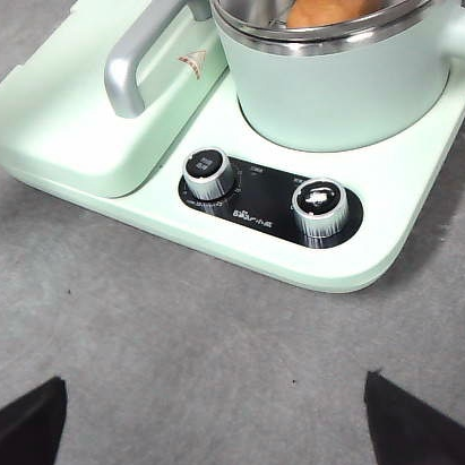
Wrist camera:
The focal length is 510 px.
Is the gap between the fingertips and the orange-brown potato smaller than 400 millimetres? Answer yes or no.
yes
